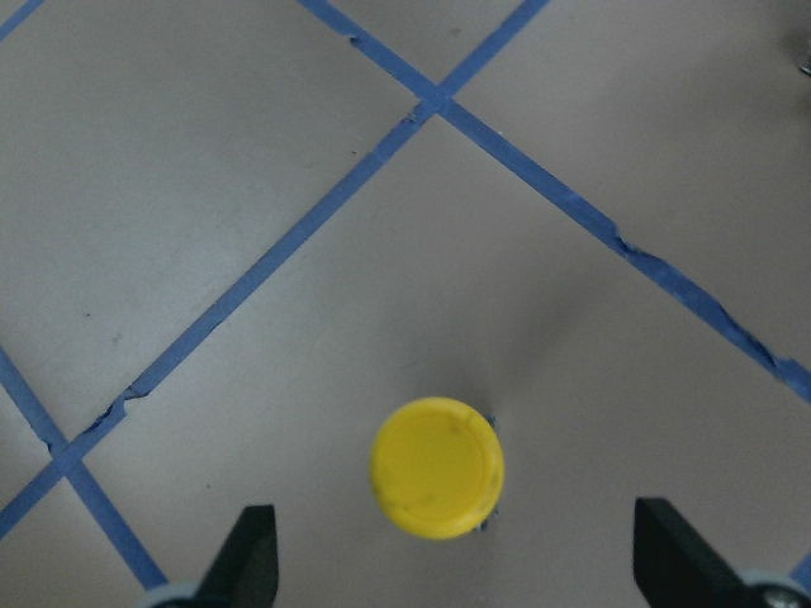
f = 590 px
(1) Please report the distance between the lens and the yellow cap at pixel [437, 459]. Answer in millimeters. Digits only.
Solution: 163
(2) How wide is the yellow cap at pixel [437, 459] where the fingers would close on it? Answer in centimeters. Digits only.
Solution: 3.8
